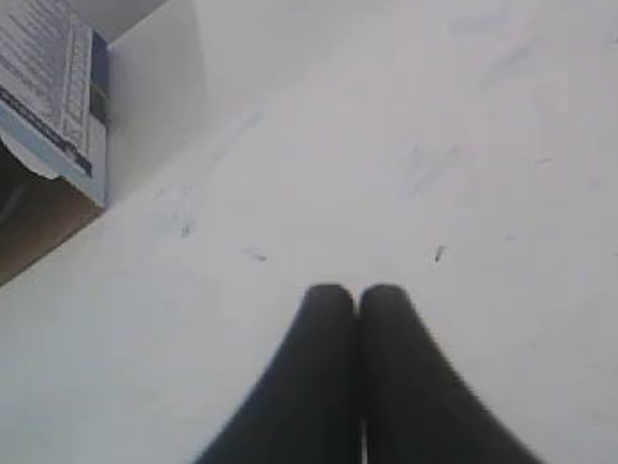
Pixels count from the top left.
Can you tell me whether the spot at column 303, row 0 or the spot at column 463, row 330 is closer to the camera?
Options: the spot at column 303, row 0 | the spot at column 463, row 330
the spot at column 463, row 330

depth from camera for the spot at column 34, row 190
Options: 0.584m | 0.267m
0.584m

Give me the depth of the spot at column 240, row 271.
Options: 0.416m | 0.693m
0.416m

depth of the spot at column 212, row 101
Options: 0.805m | 0.359m | 0.538m | 1.206m
0.538m

i need the depth for the spot at column 593, row 86
Options: 1.503m | 0.178m | 0.738m | 0.363m
0.363m

What's the camera's distance to the spot at column 511, row 88?
Options: 0.224m | 0.391m
0.391m

